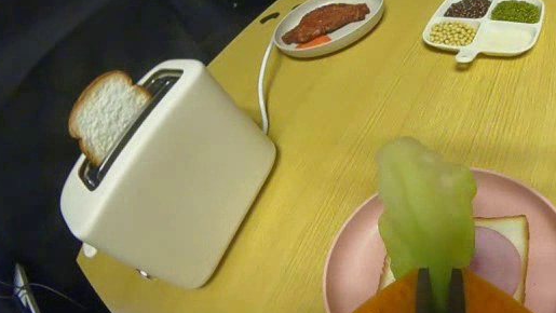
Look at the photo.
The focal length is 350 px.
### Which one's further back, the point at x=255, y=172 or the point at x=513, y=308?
The point at x=255, y=172

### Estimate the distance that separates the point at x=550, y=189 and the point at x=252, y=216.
Around 12.3 inches

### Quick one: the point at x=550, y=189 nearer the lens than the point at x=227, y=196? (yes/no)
Yes

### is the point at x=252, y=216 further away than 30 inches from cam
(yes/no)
No

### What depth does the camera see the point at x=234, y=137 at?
Around 14.6 inches

